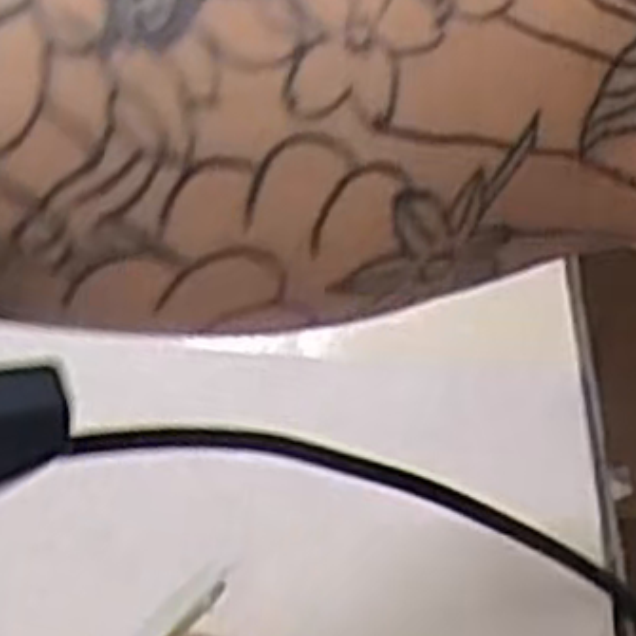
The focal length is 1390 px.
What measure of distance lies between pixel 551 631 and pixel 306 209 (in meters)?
0.16

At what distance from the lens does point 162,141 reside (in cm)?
22.7

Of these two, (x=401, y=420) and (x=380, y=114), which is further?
(x=401, y=420)

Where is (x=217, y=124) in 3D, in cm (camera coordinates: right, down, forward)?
(-1.7, -3.2, 23.1)

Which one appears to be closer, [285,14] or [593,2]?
[285,14]

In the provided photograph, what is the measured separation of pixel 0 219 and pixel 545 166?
10.7 centimetres

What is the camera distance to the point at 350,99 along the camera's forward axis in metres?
0.24

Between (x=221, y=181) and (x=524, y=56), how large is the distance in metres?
0.07

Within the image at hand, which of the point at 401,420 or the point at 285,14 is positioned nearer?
the point at 285,14

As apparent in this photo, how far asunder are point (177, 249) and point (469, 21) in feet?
0.22

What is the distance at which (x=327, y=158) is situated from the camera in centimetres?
24.3

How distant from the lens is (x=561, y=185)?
273 mm

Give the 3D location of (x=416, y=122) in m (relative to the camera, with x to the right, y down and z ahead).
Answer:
(0.018, -0.035, 0.249)

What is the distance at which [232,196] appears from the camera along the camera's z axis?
0.24 meters

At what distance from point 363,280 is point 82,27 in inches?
2.95

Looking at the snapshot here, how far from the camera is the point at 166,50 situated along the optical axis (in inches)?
8.92

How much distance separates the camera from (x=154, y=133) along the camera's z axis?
22.6cm

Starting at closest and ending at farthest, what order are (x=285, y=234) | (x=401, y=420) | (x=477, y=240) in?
(x=285, y=234) → (x=477, y=240) → (x=401, y=420)

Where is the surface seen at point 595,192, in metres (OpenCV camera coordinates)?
(0.054, -0.025, 0.276)

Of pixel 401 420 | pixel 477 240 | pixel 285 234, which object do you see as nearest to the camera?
pixel 285 234

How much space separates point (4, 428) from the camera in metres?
0.23

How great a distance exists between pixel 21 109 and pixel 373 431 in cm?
26.8

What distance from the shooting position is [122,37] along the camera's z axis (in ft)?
0.73
